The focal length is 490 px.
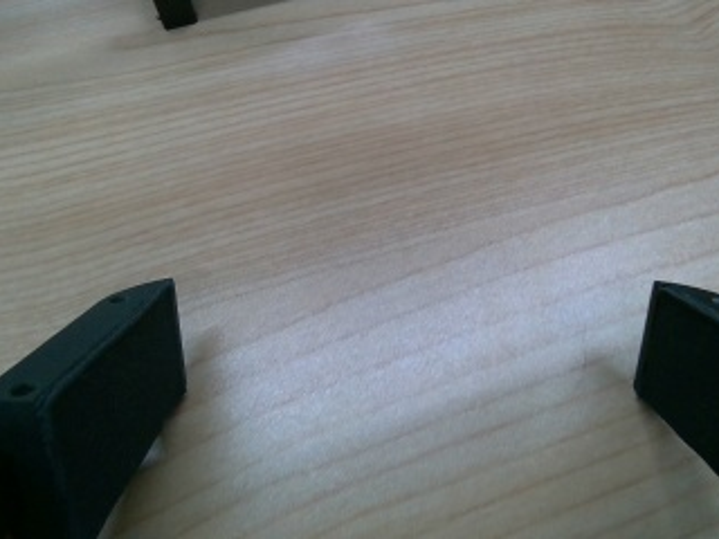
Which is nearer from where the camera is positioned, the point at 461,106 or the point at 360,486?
the point at 360,486

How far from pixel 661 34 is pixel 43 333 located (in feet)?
0.596

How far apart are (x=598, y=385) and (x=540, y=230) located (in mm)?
36

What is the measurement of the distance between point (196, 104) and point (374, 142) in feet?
0.163

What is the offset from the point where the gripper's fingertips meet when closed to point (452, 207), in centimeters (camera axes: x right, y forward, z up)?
(1.1, 0.3, 2.1)

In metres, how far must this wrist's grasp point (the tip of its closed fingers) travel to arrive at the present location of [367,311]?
0.013

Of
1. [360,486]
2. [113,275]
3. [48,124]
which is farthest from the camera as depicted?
[48,124]

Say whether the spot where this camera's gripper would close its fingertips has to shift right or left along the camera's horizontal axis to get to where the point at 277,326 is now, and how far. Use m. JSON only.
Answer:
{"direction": "left", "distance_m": 0.028}

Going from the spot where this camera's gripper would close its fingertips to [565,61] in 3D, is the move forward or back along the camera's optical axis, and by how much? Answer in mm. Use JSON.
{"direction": "forward", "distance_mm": 26}

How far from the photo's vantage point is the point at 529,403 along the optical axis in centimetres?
9.4

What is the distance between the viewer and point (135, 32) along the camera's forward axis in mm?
145

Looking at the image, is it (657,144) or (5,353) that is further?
(657,144)

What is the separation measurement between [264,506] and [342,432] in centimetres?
1.9

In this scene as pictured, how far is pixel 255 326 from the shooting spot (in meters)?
0.102

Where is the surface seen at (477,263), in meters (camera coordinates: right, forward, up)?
(0.026, 0.108, 0.001)

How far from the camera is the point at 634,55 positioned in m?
0.139

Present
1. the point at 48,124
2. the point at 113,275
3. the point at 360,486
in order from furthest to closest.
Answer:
the point at 48,124 → the point at 113,275 → the point at 360,486

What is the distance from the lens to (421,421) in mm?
93

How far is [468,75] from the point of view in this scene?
13.6 cm

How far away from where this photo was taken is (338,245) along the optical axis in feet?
0.363

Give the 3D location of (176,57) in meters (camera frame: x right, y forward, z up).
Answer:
(-0.053, 0.140, 0.061)

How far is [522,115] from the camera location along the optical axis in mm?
129

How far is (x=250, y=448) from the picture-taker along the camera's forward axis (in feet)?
0.298

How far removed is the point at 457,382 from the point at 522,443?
16 millimetres

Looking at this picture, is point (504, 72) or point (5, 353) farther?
point (504, 72)

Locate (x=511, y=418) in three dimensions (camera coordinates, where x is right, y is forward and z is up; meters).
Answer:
(0.029, 0.093, -0.029)
